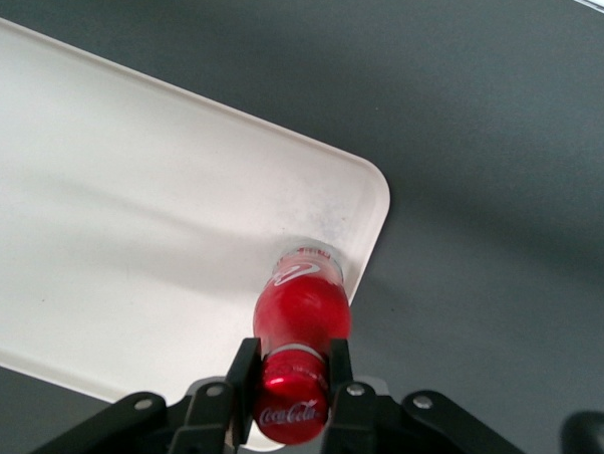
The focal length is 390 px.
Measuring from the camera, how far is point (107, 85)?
0.310 metres

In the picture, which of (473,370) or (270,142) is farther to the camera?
(473,370)

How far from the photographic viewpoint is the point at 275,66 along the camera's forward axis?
307 mm

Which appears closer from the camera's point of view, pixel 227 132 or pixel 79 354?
pixel 227 132

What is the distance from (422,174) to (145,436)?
0.276 m

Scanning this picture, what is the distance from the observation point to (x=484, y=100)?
30.9 centimetres

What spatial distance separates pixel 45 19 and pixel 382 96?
27.1 centimetres

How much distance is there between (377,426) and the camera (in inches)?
3.70

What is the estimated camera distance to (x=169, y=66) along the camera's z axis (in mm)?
308

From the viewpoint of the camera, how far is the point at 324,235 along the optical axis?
0.323 meters

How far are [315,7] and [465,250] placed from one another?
0.762 feet

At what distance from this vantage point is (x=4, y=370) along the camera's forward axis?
341 millimetres

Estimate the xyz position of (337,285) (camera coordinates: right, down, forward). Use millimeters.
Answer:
(19, 32, 208)

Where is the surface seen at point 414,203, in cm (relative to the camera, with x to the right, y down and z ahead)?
(9.4, -2.0, 32.0)

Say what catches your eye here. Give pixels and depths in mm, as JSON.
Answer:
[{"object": "coke bottle", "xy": [299, 311], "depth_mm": 173}, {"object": "cream-white tray", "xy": [138, 236], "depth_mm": 325}]

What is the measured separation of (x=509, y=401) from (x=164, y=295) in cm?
32.0

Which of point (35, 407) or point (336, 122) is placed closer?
point (336, 122)

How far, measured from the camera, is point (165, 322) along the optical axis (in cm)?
33.4
